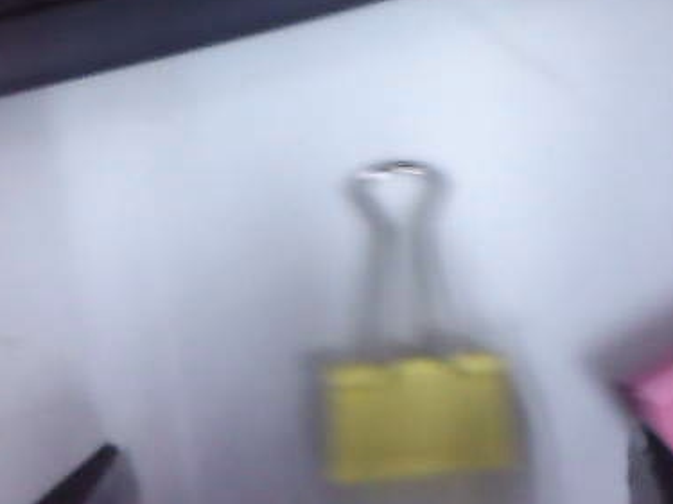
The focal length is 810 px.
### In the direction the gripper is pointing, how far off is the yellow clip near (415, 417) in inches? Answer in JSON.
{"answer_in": 0.7}

